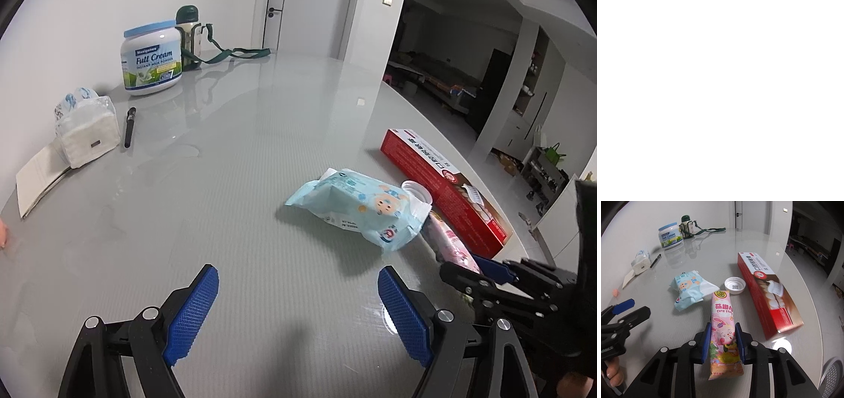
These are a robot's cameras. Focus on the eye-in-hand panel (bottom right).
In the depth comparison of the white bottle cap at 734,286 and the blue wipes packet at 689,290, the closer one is the blue wipes packet.
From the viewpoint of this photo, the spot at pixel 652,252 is forty-eight centimetres away.
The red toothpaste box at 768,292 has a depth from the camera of twelve centimetres.
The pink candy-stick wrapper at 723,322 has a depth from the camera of eleven centimetres.
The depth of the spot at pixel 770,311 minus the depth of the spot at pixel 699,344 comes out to three centimetres.
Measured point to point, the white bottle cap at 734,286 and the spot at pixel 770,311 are nine centimetres apart.
